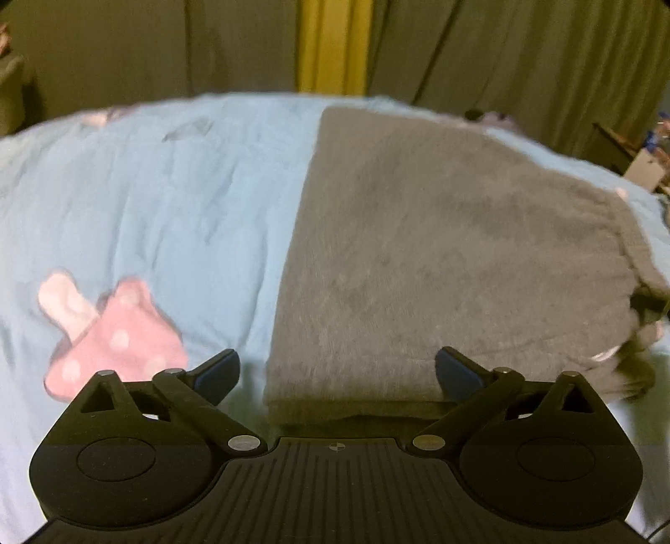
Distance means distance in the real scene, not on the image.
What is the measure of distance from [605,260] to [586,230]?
0.031 metres

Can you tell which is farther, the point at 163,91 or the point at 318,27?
the point at 163,91

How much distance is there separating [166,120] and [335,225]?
11.88 inches

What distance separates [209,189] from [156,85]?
1.065 m

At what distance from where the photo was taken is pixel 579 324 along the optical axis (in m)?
0.154

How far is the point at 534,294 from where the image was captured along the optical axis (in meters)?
0.167

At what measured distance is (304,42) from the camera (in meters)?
0.791

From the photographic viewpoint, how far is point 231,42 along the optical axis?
0.785 meters

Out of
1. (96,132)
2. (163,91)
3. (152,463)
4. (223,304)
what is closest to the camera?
(152,463)

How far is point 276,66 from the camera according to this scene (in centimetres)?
85.7

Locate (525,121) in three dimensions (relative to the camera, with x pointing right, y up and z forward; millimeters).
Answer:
(756, 626, 976)

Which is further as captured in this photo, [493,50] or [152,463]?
[493,50]

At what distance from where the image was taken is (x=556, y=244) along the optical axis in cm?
19.3

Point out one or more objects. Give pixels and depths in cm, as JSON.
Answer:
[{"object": "yellow strip", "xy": [332, 46], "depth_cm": 79.0}, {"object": "grey pants", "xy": [452, 259], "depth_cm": 17.8}, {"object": "light blue bedsheet", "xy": [167, 200], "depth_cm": 23.2}]

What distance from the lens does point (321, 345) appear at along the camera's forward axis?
5.86 inches

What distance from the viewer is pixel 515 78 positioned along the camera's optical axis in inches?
33.51

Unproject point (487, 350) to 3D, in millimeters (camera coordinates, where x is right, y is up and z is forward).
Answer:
(76, -37, 142)

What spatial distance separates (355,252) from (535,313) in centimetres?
11.5
